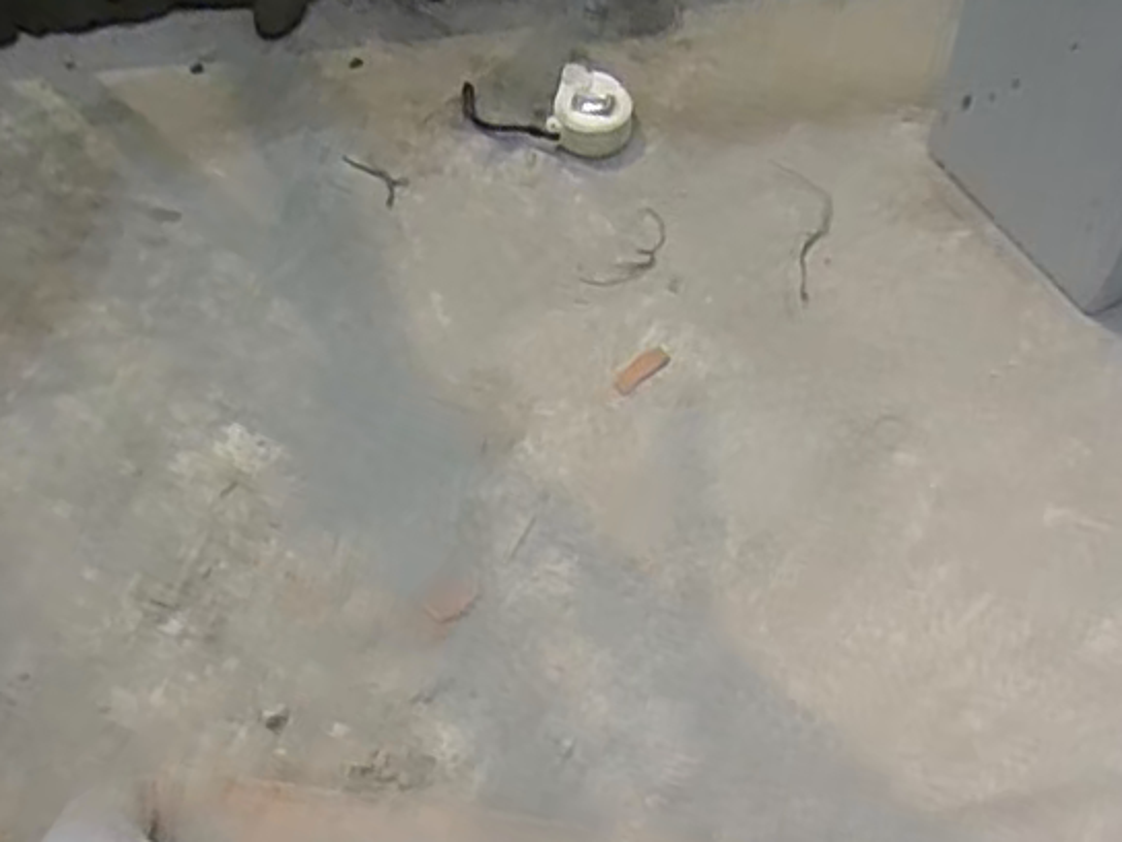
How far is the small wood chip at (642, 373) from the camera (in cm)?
81.1
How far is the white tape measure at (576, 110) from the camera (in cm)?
95.2
